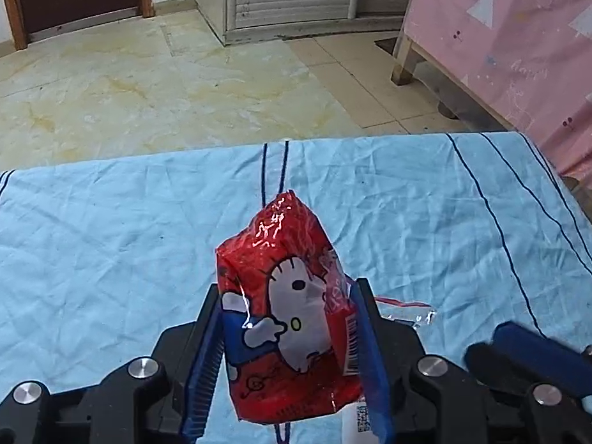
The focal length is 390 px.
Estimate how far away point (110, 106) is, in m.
1.514
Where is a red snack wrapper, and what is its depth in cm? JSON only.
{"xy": [287, 325], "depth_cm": 10.1}
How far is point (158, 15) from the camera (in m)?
2.146
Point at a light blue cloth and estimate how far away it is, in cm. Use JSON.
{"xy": [63, 274], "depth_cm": 20.5}
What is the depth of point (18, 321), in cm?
17.9
